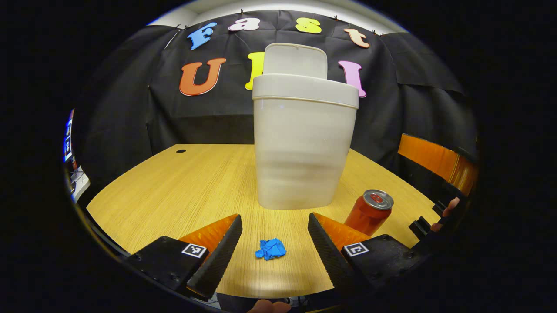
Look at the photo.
the smooth white bin seen at [300, 143] depth from viewpoint - 21.8 centimeters
farther of the woodgrain counter seen at [192, 182] and pixel [231, 208] - the woodgrain counter seen at [192, 182]
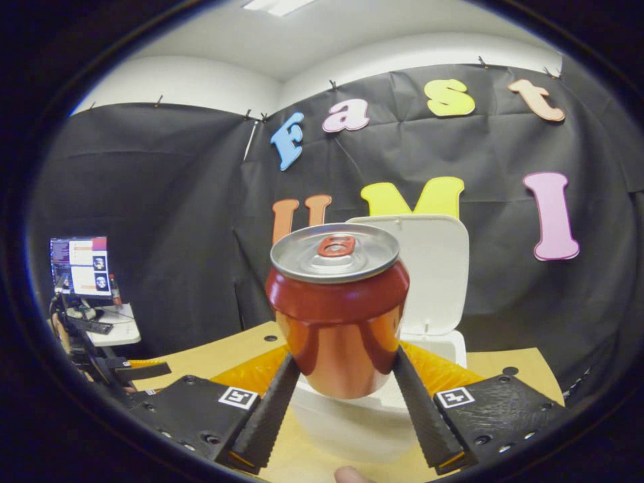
the upright pop can seen at [337, 309] depth from viewpoint - 7.3 centimeters
farther of pixel [448, 133] and pixel [251, 99] - pixel [251, 99]
